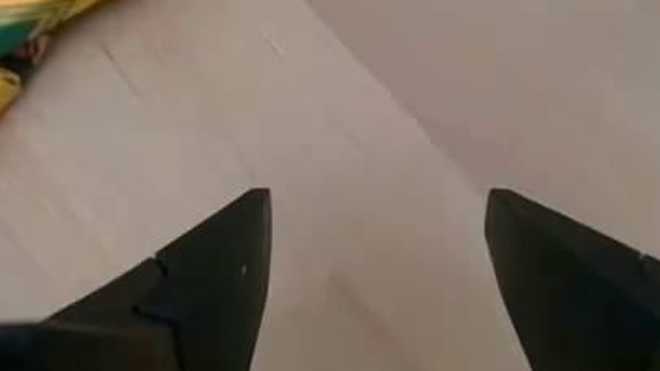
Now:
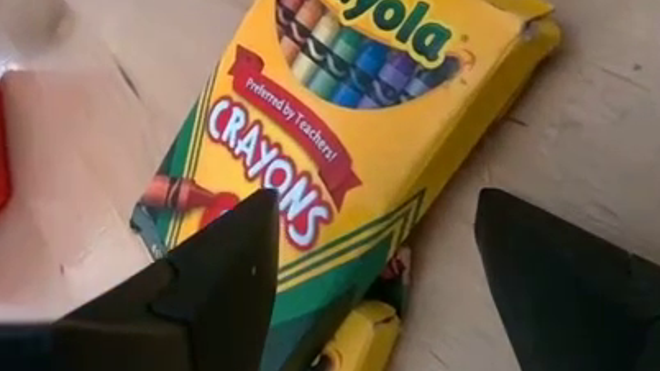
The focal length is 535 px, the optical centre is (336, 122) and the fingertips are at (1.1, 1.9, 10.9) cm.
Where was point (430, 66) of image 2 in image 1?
out of view
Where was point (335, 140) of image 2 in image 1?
out of view
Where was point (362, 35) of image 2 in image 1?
out of view
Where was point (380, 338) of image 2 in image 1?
[0, 91]
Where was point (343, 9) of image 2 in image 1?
out of view
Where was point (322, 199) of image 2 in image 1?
out of view
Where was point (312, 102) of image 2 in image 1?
out of view
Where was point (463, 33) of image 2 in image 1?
out of view
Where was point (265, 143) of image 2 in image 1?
out of view
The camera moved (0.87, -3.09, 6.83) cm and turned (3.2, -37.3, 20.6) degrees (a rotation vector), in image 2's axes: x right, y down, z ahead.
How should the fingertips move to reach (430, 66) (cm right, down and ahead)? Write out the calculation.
In image 1: out of view, so can't triangulate
Depth: about 10.7 cm
Right of the camera = (x - centre x) * depth / focal length = (430 - 336) * 10.7 / 535 = 1.9 cm
Down from the camera = (y - centre y) * depth / focal length = (66 - 122) * 10.7 / 535 = -1.1 cm
From the fingertips = (right, down, depth) - fingertips = (1.9, -1.1, 10.7) - (1.1, 1.9, 10.9) = (0.8, -3.0, -0.2) cm
Would the fingertips close on that exact spot? no
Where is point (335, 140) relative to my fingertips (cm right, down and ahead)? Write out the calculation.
In image 1: out of view, so can't triangulate
Depth: about 11.8 cm
Right of the camera = (x - centre x) * depth / focal length = (335 - 336) * 11.8 / 535 = 0.0 cm
Down from the camera = (y - centre y) * depth / focal length = (140 - 122) * 11.8 / 535 = 0.4 cm
From the fingertips = (right, down, depth) - fingertips = (0.0, 0.4, 11.8) - (1.1, 1.9, 10.9) = (-1.1, -1.5, 0.9) cm
Would the fingertips close on that exact spot? maybe
